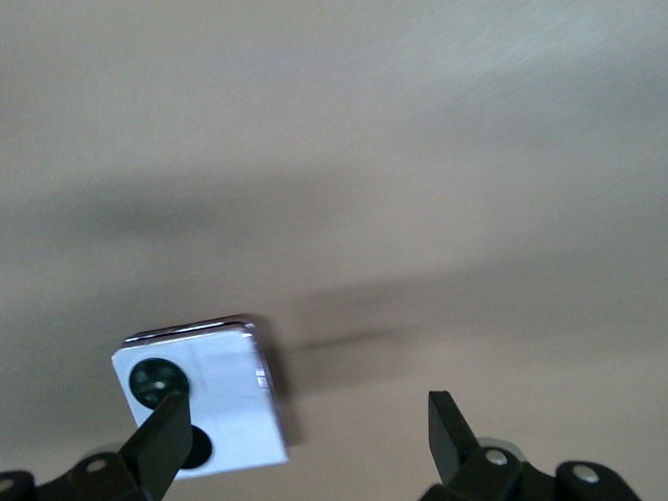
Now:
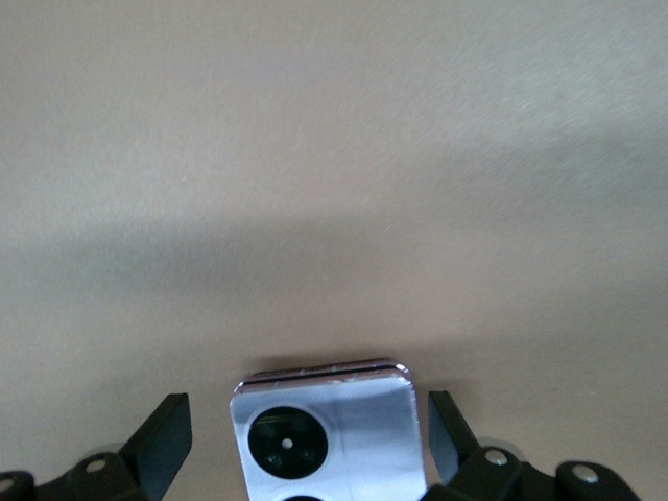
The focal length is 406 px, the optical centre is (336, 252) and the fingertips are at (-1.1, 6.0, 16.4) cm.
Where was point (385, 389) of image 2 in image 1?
[230, 340]
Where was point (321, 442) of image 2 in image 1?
[185, 384]
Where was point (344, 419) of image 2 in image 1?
[202, 366]
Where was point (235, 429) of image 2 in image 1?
[118, 377]
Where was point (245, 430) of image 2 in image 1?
[126, 377]
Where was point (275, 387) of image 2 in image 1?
[145, 344]
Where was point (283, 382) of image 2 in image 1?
[153, 340]
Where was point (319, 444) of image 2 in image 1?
[184, 385]
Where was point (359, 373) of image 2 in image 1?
[211, 329]
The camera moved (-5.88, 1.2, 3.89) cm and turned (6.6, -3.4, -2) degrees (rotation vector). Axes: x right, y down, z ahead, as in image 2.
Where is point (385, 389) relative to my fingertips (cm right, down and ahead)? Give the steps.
Match in image 1: (230, 340)
Lens distortion: small
Without the rotation = (230, 340) rotated by (-6.6, 3.4, 2) degrees = (249, 385)
Disparity in x = 249 − 385 = -136 px
Pixels from centre = 249 − 336 = -87 px
Depth = (focal length × move right − pixels from centre × move ahead) ÷ disparity = (406 × (-5.88) − (-87) × 3.89) ÷ (-136) = (-2387.28 − (-338.43)) ÷ (-136) = -2048.85 ÷ (-136) = 15.1 cm
Right of the camera = (x − centre x) × depth ÷ focal length = (385 − 336) × 15.1 ÷ 406 = 1.8 cm
Down from the camera = (y − centre y) × depth ÷ focal length = (389 − 252) × 15.1 ÷ 406 = 5.1 cm
Offset = (right, down, depth) − fingertips = (1.8, 5.1, 15.1) − (-1.1, 6.0, 16.4) = (2.9, -0.9, -1.3) cm
Between the fingers? maybe
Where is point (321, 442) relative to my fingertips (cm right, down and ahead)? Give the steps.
Match in image 1: (185, 384)
Lens distortion: small
Without the rotation = (185, 384) rotated by (-6.6, 3.4, 2) degrees = (200, 429)
Disparity in x = 200 − 321 = -121 px
Pixels from centre = 200 − 336 = -136 px
Depth = (focal length × move right − pixels from centre × move ahead) ÷ disparity = (406 × (-5.88) − (-136) × 3.89) ÷ (-121) = (-2387.28 − (-529.04)) ÷ (-121) = -1858.24 ÷ (-121) = 15.4 cm
Right of the camera = (x − centre x) × depth ÷ focal length = (321 − 336) × 15.4 ÷ 406 = -0.6 cm
Down from the camera = (y − centre y) × depth ÷ focal length = (442 − 252) × 15.4 ÷ 406 = 7.2 cm
Offset = (right, down, depth) − fingertips = (-0.6, 7.2, 15.4) − (-1.1, 6.0, 16.4) = (0.5, 1.2, -1.0) cm
Between the fingers? maybe
